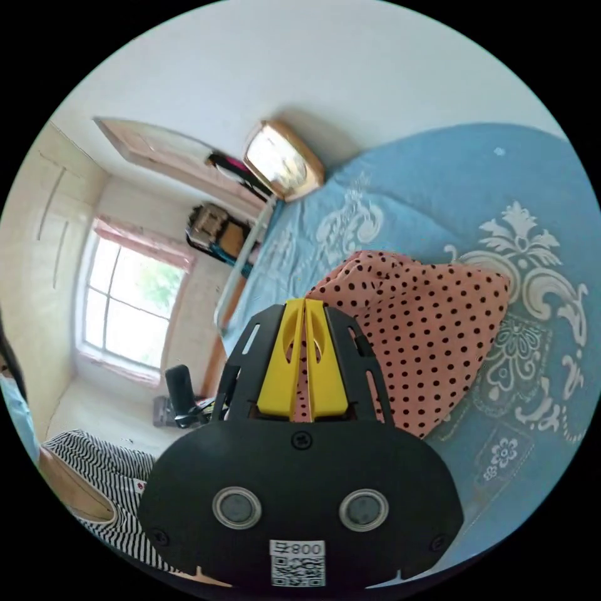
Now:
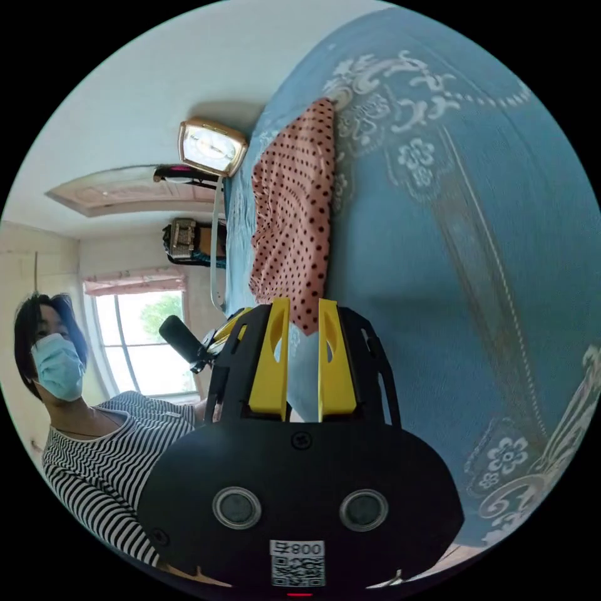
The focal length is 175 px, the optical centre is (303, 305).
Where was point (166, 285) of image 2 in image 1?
[173, 259]
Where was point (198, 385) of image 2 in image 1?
[164, 363]
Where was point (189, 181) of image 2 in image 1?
[239, 181]
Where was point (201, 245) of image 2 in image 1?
[223, 240]
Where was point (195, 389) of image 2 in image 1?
[157, 365]
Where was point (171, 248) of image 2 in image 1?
[193, 230]
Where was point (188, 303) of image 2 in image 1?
[186, 285]
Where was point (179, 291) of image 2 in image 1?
[183, 271]
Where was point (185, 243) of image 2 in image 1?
[208, 232]
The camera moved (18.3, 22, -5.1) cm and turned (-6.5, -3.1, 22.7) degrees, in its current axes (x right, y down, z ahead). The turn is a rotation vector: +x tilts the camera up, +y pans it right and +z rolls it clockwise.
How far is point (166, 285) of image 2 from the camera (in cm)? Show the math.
Match in image 1: (173, 259)
Lens distortion: too large to triangulate
Estimated depth ≈ 277.4 cm
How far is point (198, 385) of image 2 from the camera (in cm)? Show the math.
Match in image 1: (164, 363)
Lens distortion: too large to triangulate
Estimated depth ≈ 345.3 cm
